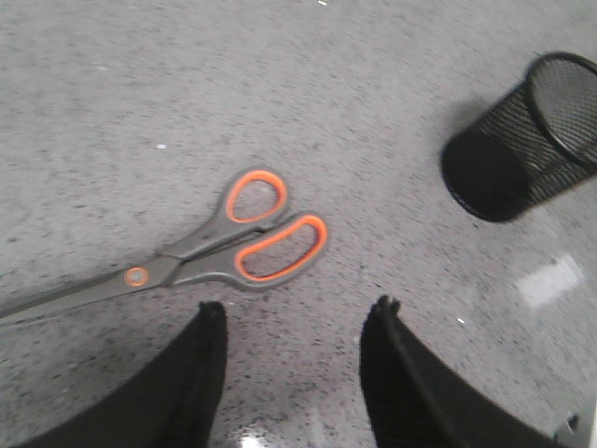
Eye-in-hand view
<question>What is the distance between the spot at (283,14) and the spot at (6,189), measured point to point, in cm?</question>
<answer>24.0 cm.</answer>
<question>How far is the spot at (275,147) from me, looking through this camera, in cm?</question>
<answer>32.5 cm.</answer>
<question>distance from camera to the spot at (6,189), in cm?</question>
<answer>25.8 cm.</answer>
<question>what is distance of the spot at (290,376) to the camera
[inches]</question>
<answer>10.5 in.</answer>
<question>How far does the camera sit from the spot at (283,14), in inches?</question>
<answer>14.8 in.</answer>
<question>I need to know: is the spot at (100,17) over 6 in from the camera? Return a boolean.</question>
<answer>True</answer>
